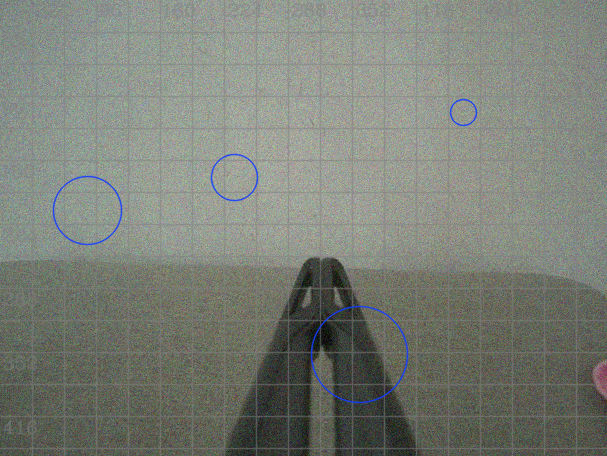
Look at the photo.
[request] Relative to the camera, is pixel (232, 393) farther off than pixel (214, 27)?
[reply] no
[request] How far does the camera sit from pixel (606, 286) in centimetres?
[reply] The camera sees pixel (606, 286) at a depth of 52.0 cm.
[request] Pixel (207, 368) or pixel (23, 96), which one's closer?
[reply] Of pixel (23, 96) and pixel (207, 368), the shallower in depth is pixel (207, 368).
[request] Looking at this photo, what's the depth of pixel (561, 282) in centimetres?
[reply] Seen from the camera, pixel (561, 282) lies at a depth of 39.5 cm.
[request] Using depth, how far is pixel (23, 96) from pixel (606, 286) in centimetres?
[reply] The 3D distance between pixel (23, 96) and pixel (606, 286) comes to 107.0 cm.
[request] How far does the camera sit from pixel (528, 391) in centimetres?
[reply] The estimated depth of pixel (528, 391) from the camera is 24.7 cm.
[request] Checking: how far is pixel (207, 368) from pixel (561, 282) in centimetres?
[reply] A straight line from pixel (207, 368) to pixel (561, 282) would be 45.4 cm long.
